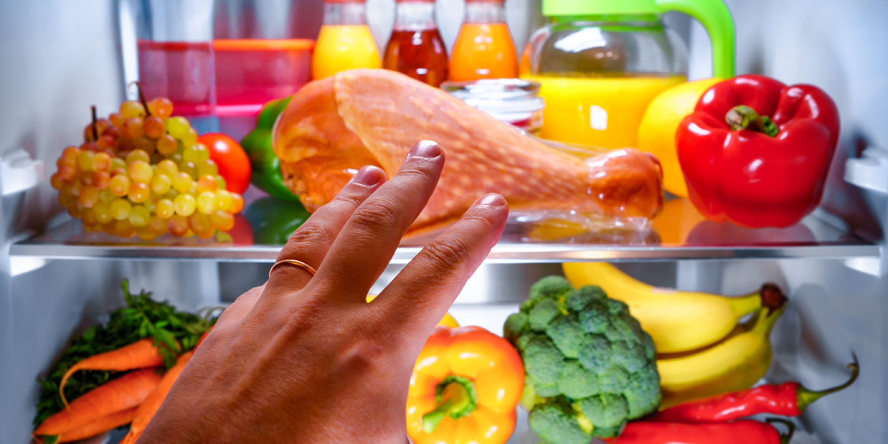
(1) How far apart, point to point, are the bunch of green grapes at pixel <145, 176> and the red chili pepper at pixel <750, 403>? Give it in cm. Tell me briefly.
Solution: I'd say 39.6 cm.
(2) Check whether the width of the bunch of green grapes at pixel <145, 176> is under 20 cm. True or false?
Solution: True
(3) What does the yellow banana at pixel <667, 306> measure across? Give it in cm. Tell me briefly.
Solution: Close to 4.2 cm.
(4) Set the gripper width for the banana bunch at pixel <693, 331>: how wide is it? Give it in cm. Tell me briefly.
Solution: About 8.4 cm across.
(5) Compute the real length of the red chili pepper at pixel <750, 403>. Give it in cm. Tell me briefly.
Solution: It measures roughly 13.4 cm.
(6) Range to the yellow banana at pixel <667, 306>? Give it in cm. Tell me briefly.
Solution: The yellow banana at pixel <667, 306> sits about 58.3 cm away.
